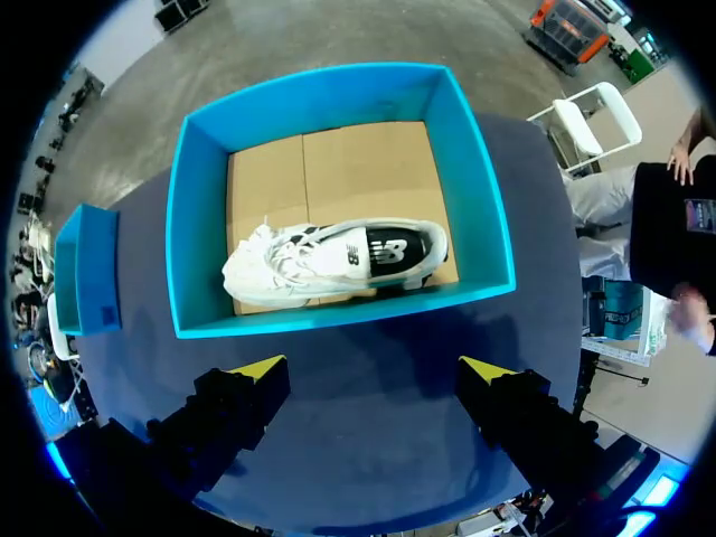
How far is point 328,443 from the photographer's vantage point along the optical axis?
0.33 m

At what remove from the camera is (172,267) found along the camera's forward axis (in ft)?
0.64

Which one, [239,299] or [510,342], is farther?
[510,342]

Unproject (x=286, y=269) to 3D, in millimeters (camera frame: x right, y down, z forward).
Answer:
(-95, -7, 246)

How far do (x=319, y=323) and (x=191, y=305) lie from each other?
0.579ft

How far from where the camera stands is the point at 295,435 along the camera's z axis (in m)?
0.33

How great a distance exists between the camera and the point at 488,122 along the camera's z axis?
1.178ft

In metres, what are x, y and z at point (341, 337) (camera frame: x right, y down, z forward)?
(-0.047, 0.092, 0.337)

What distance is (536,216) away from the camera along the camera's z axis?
0.36 m

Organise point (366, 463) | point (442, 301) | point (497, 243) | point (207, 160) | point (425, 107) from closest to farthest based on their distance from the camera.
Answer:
point (442, 301) → point (497, 243) → point (207, 160) → point (425, 107) → point (366, 463)

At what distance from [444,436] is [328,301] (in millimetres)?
322

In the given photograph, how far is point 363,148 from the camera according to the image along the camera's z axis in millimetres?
340

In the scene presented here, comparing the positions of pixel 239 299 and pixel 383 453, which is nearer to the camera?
pixel 239 299

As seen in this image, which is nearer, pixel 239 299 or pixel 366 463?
pixel 239 299

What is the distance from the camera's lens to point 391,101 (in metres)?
0.29

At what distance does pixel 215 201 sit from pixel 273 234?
164 mm

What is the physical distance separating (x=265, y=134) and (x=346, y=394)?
1.442ft

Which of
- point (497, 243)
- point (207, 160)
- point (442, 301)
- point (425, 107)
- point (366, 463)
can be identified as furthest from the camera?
point (366, 463)

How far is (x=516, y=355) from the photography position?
0.35 m

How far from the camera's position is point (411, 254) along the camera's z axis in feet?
0.96

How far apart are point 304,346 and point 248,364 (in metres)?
0.11

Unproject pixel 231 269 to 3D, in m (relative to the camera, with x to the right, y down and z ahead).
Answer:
(-0.185, -0.008, 0.265)

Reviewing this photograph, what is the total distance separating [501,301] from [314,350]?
0.31 meters
